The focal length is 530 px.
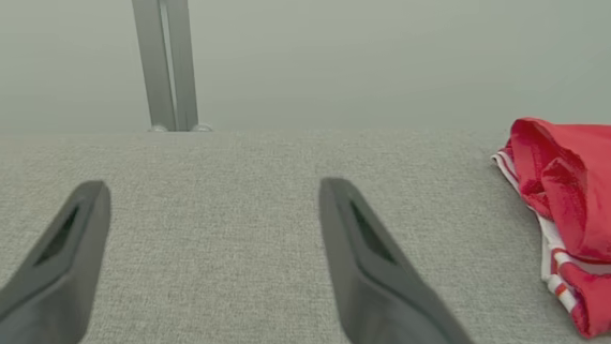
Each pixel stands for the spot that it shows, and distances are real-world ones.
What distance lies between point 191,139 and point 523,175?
26.4 centimetres

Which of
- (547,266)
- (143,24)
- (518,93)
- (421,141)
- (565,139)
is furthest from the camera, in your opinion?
(518,93)

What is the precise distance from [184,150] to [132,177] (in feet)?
0.206

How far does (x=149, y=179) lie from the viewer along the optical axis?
400 millimetres

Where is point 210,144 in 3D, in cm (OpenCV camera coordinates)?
(-8.4, -2.5, 47.0)

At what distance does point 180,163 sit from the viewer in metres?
0.427

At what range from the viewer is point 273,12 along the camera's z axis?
0.726m

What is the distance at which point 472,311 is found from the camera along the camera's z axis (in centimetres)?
29.8

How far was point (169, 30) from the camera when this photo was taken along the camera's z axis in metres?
0.733

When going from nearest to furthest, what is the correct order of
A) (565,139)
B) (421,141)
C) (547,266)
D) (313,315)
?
(313,315)
(547,266)
(565,139)
(421,141)

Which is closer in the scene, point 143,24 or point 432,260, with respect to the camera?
point 432,260

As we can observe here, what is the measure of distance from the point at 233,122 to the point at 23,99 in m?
0.340

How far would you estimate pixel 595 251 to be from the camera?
0.973 feet

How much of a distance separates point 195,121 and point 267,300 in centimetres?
55.2

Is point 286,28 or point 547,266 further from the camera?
point 286,28

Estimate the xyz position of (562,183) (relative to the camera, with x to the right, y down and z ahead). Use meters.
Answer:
(0.154, 0.007, 0.360)

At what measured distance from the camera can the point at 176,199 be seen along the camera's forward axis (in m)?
0.374

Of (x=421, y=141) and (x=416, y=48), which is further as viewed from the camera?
(x=416, y=48)

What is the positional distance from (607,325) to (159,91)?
0.642 metres

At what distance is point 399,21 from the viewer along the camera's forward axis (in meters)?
0.741

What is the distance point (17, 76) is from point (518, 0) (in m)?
0.717

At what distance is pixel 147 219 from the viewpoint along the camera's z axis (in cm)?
35.0

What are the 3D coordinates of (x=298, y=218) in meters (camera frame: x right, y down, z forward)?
(-0.005, 0.031, 0.360)
